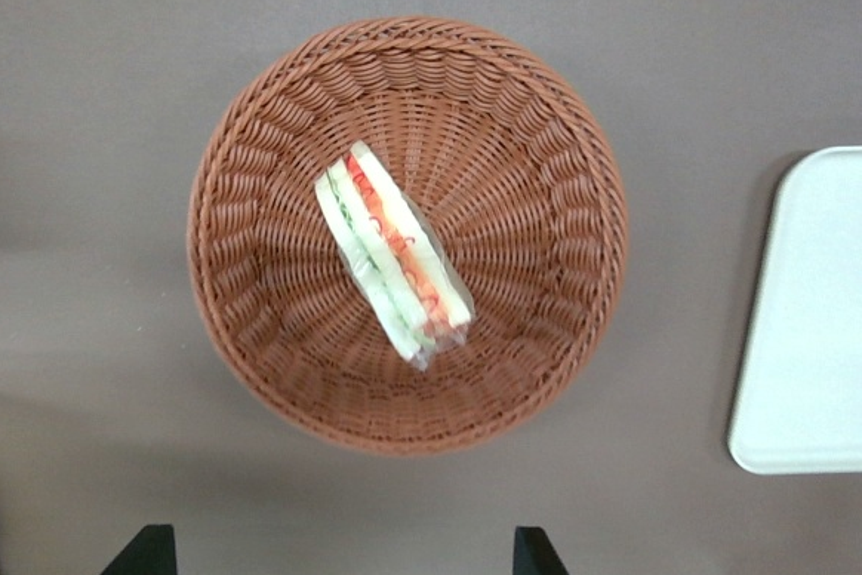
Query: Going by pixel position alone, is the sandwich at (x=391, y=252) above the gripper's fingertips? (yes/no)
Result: yes
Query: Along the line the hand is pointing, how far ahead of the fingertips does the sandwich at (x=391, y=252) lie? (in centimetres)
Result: 19.4cm
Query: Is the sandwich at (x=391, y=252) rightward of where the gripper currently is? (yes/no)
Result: yes
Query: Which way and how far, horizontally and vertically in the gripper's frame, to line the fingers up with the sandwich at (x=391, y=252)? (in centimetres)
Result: 1.3cm right, then 7.9cm up
